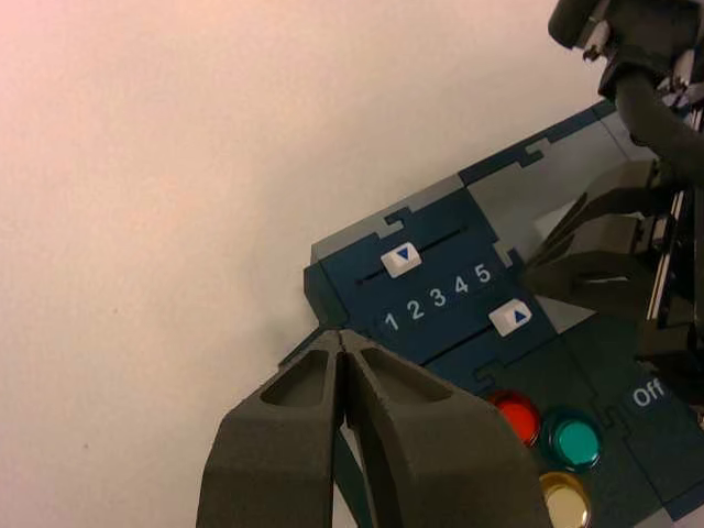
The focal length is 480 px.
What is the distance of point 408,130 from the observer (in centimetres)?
39.3

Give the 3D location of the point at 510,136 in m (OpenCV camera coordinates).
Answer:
(0.128, -0.103, 0.400)

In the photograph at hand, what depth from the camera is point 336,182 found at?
1.236 feet

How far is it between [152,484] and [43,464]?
0.077 m

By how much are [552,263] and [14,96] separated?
419 mm

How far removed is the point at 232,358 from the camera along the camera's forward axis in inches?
13.33

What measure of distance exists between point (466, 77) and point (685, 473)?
12.36 inches

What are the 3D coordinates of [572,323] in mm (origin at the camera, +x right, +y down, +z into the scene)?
(123, 34, 279)

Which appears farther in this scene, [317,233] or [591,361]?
[317,233]

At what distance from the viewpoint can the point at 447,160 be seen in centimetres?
39.0

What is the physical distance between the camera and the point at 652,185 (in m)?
0.205

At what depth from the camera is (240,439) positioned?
7.6 cm

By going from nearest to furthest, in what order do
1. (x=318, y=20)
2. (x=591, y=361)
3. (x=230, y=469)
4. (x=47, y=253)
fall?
(x=230, y=469) < (x=591, y=361) < (x=47, y=253) < (x=318, y=20)

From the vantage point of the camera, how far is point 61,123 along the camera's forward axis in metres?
0.366

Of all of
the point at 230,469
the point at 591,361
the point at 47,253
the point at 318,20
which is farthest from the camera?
the point at 318,20

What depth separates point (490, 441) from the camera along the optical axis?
0.077 m

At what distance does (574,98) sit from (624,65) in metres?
0.335

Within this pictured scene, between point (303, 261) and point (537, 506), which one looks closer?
point (537, 506)

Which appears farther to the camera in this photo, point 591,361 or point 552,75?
point 552,75

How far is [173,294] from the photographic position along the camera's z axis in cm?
34.4

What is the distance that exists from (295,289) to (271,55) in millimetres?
202

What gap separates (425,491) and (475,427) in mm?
15

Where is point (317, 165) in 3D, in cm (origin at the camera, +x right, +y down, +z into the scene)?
(-2.8, -7.8, 37.9)
